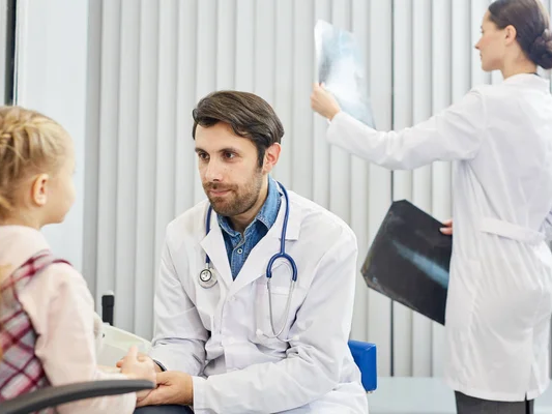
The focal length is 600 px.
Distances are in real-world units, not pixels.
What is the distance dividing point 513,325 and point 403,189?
94cm

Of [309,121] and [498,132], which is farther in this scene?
[309,121]

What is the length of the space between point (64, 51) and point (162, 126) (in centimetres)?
47

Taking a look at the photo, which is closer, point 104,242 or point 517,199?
point 517,199

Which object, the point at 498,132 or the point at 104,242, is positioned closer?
the point at 498,132

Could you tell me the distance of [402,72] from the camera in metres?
2.46

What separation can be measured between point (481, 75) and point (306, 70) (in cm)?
71

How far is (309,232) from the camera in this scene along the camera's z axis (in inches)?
54.0

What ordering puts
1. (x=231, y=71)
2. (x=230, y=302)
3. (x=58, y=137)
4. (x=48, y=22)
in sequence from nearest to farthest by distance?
(x=58, y=137)
(x=230, y=302)
(x=48, y=22)
(x=231, y=71)

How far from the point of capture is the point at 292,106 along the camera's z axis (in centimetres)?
250

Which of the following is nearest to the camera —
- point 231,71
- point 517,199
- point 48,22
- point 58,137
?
point 58,137

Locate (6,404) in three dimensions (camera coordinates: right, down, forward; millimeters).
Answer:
(-298, 218, 672)

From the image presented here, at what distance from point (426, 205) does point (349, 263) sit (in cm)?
119

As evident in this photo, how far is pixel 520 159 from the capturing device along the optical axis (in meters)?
1.62

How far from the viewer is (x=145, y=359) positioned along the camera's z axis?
1156mm

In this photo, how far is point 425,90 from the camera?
2456 millimetres

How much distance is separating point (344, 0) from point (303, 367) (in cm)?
173

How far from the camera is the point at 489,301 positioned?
1605 mm

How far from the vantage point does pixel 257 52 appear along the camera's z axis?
250 cm

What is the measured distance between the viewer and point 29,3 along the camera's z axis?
1953mm

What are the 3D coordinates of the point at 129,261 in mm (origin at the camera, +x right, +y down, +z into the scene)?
(-611, 228, 2533)

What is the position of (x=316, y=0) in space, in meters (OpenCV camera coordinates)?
(0.17, -0.86, 2.49)

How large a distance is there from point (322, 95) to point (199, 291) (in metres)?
0.88
